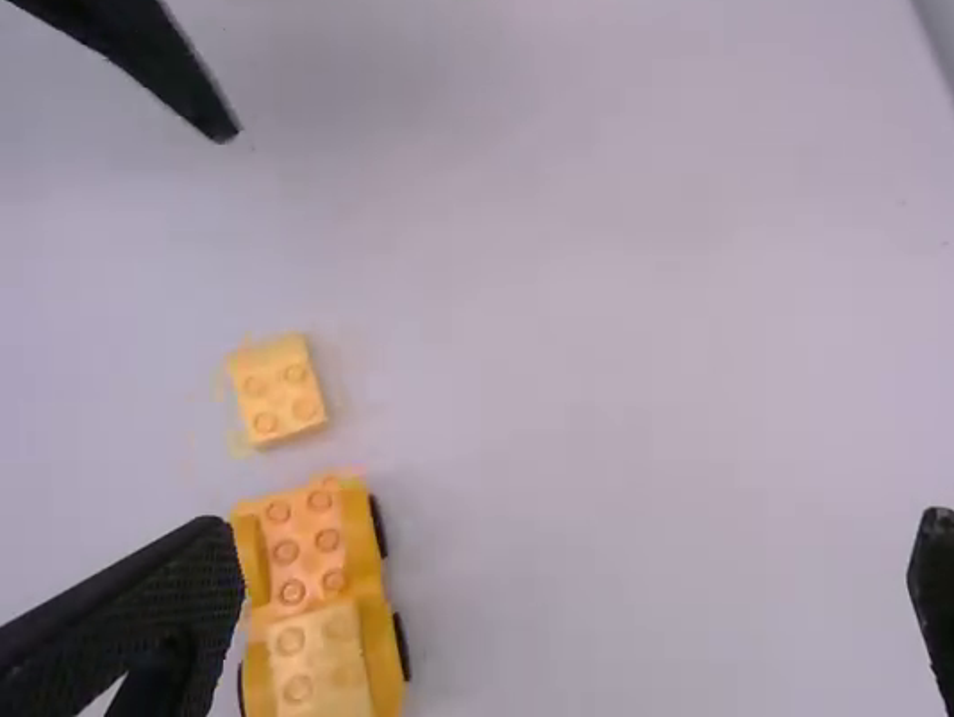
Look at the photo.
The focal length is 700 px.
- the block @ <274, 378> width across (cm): 3.3
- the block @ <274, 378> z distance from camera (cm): 30.4
